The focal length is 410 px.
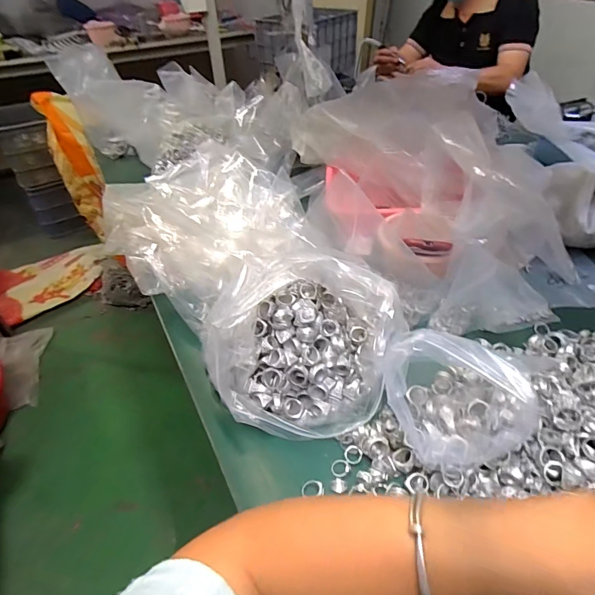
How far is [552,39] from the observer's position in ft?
7.10

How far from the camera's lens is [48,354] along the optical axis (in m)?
1.51

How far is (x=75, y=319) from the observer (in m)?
1.63

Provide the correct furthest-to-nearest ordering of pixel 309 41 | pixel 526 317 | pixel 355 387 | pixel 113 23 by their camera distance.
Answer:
1. pixel 113 23
2. pixel 309 41
3. pixel 526 317
4. pixel 355 387

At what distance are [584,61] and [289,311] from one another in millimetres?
2559

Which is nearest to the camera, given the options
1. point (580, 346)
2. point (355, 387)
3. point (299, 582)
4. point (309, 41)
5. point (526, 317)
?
point (299, 582)

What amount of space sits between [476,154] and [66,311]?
1.64m

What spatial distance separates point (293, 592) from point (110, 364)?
4.896ft

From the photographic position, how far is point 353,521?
25.3 centimetres

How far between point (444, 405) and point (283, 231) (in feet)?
1.32

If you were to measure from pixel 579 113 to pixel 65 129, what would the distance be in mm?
1431

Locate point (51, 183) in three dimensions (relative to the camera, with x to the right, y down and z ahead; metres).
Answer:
(-1.085, -0.504, 1.789)

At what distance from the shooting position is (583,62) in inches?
84.57

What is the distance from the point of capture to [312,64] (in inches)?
29.56

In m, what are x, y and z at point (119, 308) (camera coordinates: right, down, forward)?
(-0.743, 0.047, 1.693)

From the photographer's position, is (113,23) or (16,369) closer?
(16,369)

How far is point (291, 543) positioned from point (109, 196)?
2.946ft

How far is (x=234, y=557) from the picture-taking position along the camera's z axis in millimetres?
247

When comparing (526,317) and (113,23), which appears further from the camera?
(113,23)

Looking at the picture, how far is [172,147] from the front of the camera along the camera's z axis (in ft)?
3.38

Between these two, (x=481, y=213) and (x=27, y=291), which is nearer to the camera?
(x=481, y=213)

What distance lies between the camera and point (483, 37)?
1.44m

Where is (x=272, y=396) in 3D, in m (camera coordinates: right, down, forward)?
(-0.032, 0.127, 0.519)
